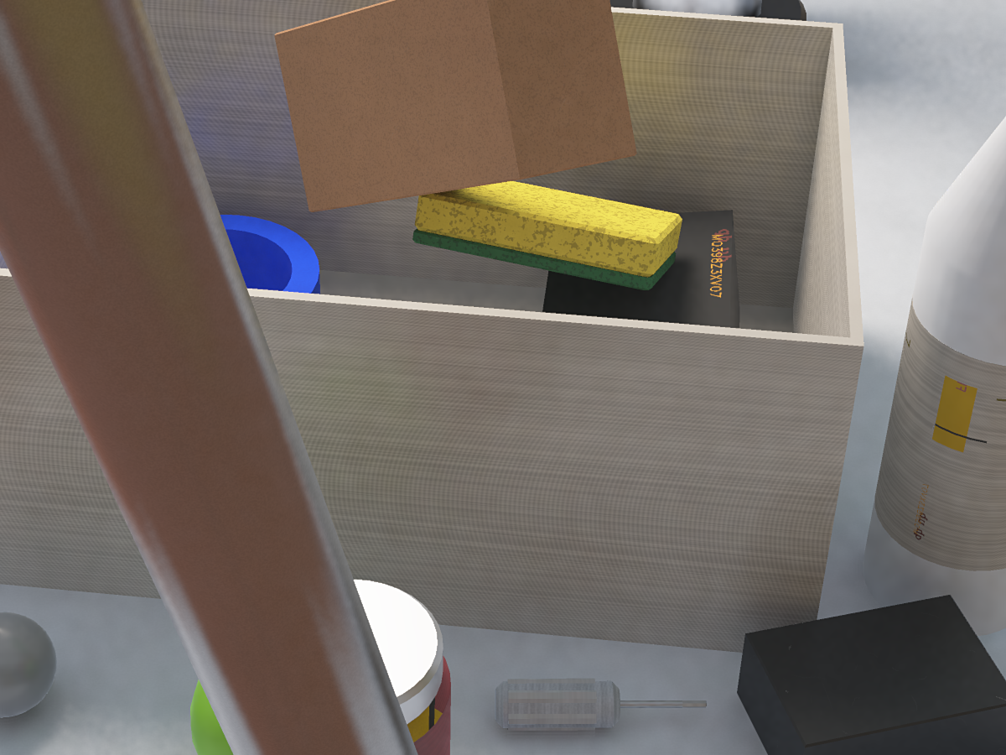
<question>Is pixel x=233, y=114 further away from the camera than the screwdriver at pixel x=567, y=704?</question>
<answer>yes</answer>
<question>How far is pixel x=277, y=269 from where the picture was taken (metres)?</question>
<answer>1.017 m from the camera.</answer>
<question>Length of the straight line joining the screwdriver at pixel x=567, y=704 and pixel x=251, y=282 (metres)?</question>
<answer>Just about 0.330 m.</answer>
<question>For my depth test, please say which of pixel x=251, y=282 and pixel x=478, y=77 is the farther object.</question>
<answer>The more distant is pixel x=251, y=282.</answer>
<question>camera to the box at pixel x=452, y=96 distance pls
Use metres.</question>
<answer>Roughly 0.813 m from the viewpoint.</answer>
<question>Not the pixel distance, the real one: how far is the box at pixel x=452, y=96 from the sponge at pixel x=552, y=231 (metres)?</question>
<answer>~0.108 m</answer>
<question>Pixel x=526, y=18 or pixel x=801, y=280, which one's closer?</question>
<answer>Pixel x=526, y=18 is in front.</answer>
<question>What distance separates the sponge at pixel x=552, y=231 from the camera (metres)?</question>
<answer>The sponge at pixel x=552, y=231 sits about 0.899 m away.</answer>
